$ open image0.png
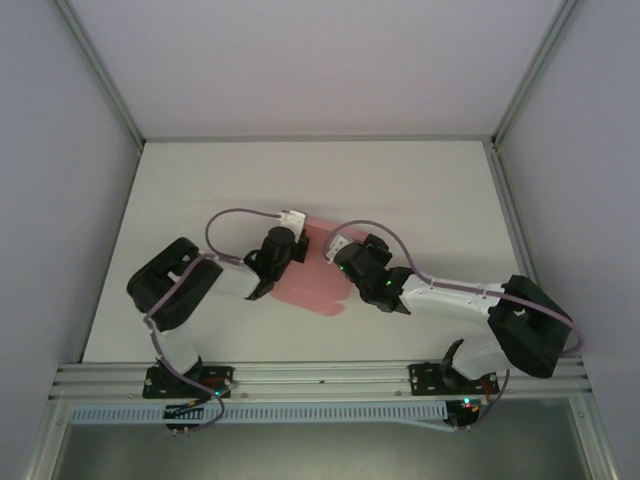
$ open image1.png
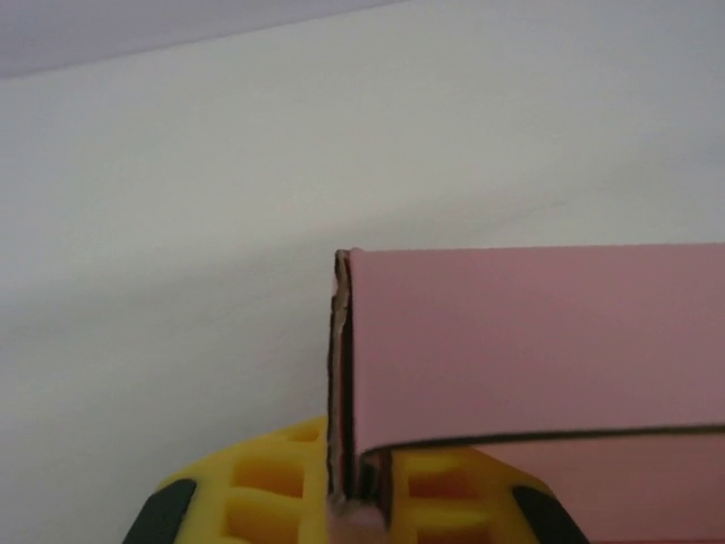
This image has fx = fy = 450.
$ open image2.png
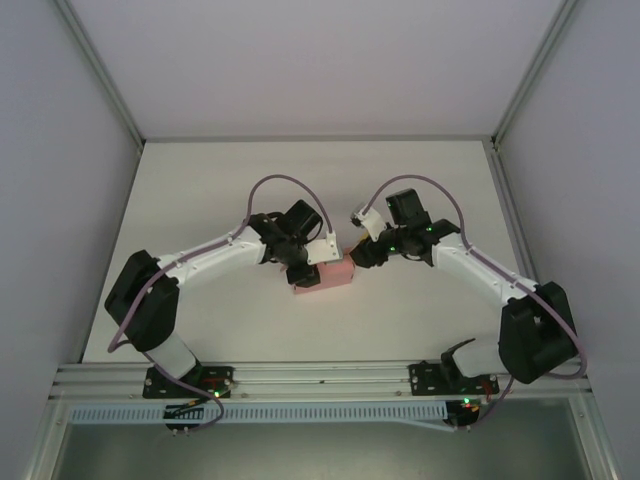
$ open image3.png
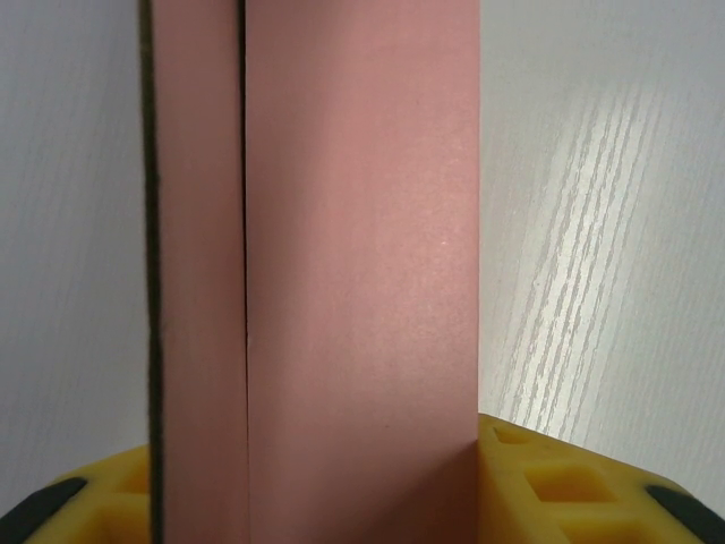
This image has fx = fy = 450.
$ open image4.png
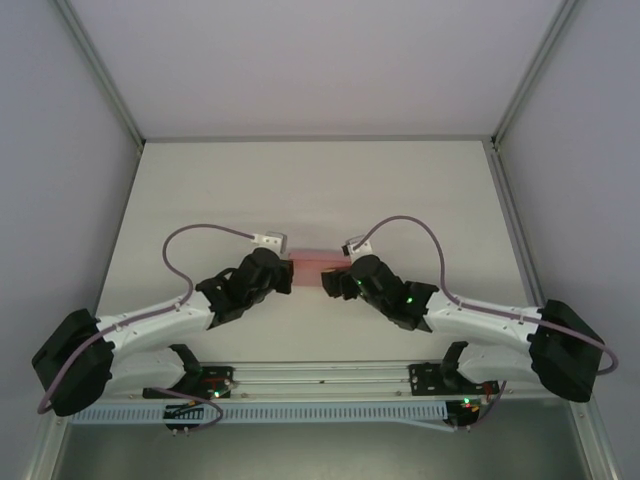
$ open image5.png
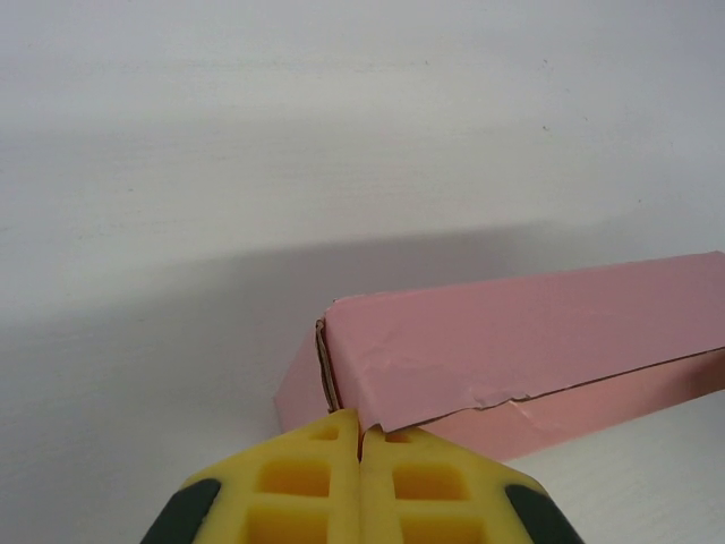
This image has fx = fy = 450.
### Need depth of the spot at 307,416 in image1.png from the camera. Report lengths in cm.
~15.7 centimetres

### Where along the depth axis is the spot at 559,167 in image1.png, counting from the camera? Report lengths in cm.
~23.5 centimetres

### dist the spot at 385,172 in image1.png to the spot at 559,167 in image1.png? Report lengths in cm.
~9.2 centimetres

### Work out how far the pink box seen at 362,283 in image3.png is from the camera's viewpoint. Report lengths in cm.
~7.8 centimetres

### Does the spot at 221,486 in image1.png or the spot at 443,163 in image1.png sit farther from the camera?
The spot at 443,163 in image1.png

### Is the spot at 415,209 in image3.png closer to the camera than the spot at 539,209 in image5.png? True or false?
True

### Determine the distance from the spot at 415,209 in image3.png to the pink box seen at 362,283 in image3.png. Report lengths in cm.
~1.6 centimetres

